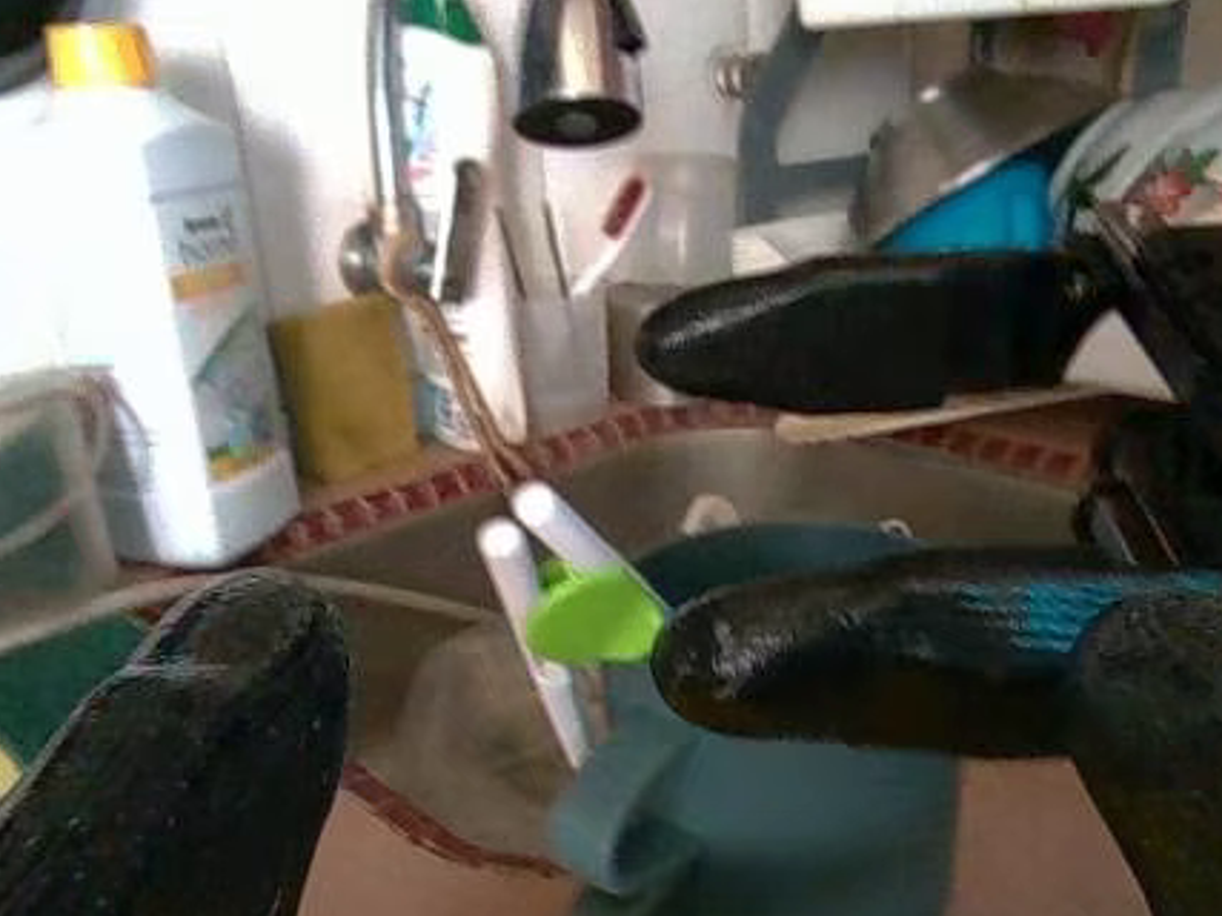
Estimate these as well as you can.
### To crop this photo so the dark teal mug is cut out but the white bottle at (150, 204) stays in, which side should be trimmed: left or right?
right

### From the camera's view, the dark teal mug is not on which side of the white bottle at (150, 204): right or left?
left

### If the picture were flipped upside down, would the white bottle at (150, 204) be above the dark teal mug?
no

